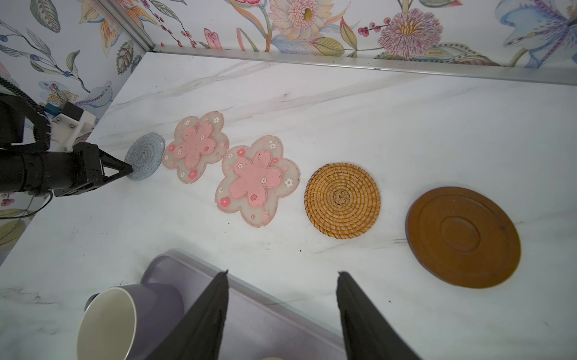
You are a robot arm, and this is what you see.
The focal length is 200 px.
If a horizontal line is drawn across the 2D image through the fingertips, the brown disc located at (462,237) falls above it.
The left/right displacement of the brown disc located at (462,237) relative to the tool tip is 21.5 centimeters to the right.
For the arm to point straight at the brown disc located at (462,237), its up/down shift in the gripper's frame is 8.5 centimeters down.
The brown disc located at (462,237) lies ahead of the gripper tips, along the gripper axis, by 12.3 centimeters.
